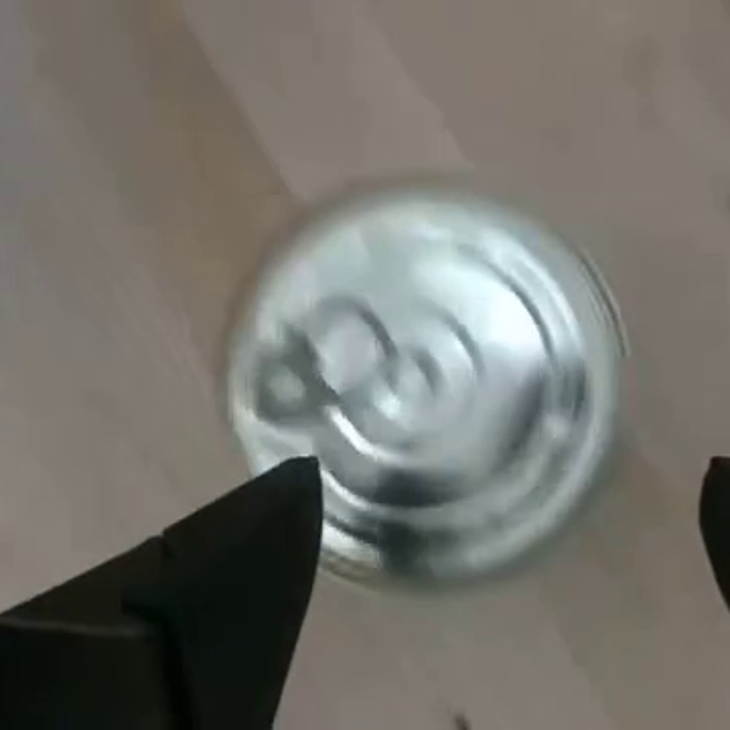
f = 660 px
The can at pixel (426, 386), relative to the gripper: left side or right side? left
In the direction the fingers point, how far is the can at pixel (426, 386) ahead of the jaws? 6.5 centimetres
